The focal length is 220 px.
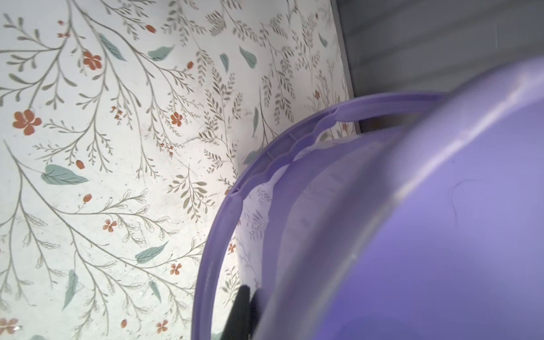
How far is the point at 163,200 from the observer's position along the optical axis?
0.244m

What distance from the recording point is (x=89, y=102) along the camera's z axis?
0.657ft

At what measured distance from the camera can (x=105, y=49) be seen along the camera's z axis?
207mm

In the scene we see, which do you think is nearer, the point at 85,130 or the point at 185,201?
the point at 85,130

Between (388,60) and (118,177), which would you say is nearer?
(118,177)

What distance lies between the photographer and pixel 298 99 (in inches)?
14.42

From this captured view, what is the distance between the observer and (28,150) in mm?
175

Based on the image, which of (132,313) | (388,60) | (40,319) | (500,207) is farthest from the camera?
(388,60)

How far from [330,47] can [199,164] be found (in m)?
0.317

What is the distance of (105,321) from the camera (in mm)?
212

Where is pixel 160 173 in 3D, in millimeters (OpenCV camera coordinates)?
(-128, 3, 241)

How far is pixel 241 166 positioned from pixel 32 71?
0.731ft

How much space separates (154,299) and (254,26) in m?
0.354

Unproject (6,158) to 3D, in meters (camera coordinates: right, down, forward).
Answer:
(-0.223, -0.009, 0.167)

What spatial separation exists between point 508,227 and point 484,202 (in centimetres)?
1.9

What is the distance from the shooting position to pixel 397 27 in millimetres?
390

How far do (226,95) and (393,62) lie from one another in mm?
318

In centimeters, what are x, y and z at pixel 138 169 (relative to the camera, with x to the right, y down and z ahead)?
(-14.5, -0.1, 22.7)

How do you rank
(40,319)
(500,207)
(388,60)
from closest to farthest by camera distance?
(500,207), (40,319), (388,60)

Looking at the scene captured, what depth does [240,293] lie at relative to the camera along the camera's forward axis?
3.39 inches

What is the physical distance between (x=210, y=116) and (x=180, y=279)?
192 millimetres

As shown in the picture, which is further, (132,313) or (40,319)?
(132,313)

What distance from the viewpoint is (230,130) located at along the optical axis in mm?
293
